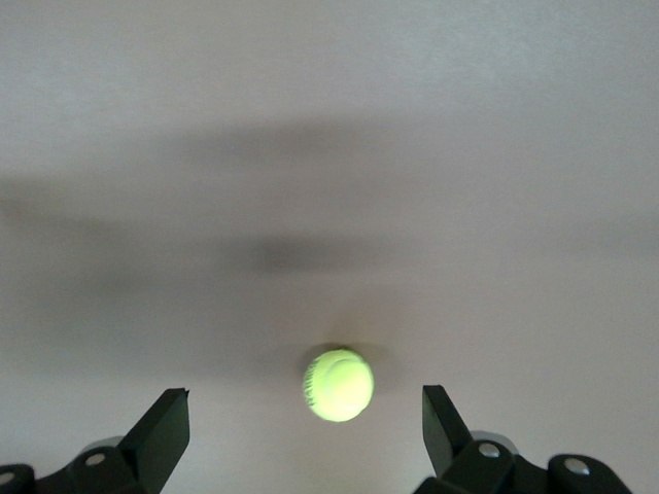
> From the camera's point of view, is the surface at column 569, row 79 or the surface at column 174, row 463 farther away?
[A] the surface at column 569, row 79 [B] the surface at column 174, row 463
[A]
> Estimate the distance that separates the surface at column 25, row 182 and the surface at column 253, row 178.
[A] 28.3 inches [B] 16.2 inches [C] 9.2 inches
[C]
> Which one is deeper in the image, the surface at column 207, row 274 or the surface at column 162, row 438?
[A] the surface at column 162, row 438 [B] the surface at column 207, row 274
[B]
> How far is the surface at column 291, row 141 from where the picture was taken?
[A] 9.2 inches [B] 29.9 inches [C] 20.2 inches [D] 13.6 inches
[D]
